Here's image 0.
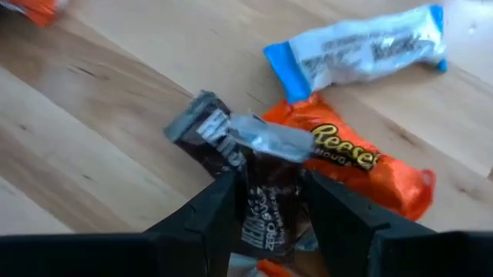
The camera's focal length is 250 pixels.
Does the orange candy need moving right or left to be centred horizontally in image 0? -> left
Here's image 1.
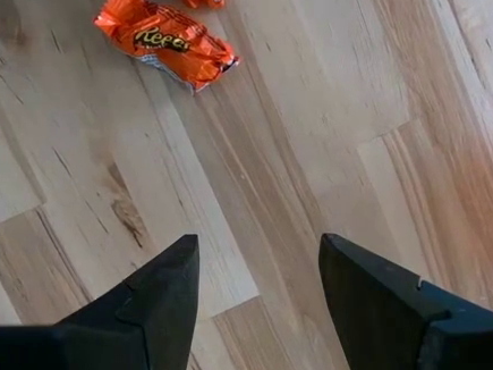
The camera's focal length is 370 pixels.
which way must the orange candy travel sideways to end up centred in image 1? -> right
